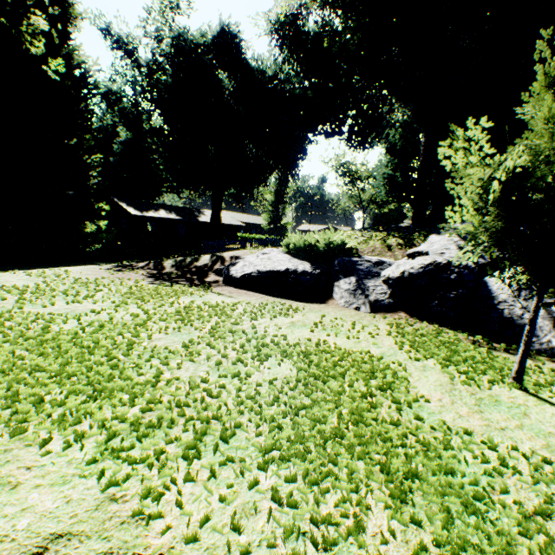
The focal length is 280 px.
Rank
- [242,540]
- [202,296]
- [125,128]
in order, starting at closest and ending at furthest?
[242,540]
[202,296]
[125,128]

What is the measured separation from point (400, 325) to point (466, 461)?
454 cm

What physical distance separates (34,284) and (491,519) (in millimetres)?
10396

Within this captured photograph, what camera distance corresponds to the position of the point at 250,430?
290 centimetres

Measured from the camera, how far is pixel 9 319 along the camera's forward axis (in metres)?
5.16

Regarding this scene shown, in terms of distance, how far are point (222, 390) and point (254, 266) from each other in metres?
6.83

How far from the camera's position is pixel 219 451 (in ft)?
8.43

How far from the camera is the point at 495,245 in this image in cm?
354

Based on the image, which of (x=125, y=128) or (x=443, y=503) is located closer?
(x=443, y=503)

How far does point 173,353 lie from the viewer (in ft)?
14.4

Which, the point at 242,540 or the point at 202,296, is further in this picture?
the point at 202,296

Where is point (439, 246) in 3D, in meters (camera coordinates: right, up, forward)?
(5.02, 0.96, 8.62)

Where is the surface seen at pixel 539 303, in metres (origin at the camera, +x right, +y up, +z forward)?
(3.83, -0.39, 4.05)

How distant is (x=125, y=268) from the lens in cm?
1138

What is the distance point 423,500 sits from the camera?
228 cm

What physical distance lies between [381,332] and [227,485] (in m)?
4.97

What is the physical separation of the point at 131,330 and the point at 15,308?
3.02 metres

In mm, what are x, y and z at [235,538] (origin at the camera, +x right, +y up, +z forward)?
(-285, -1770, 1879)

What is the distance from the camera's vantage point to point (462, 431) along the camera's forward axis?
123 inches

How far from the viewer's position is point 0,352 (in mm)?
3951

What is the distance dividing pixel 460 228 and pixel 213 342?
4319 mm

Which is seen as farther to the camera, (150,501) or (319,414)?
(319,414)

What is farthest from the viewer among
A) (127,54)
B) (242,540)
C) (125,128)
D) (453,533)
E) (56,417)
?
(125,128)
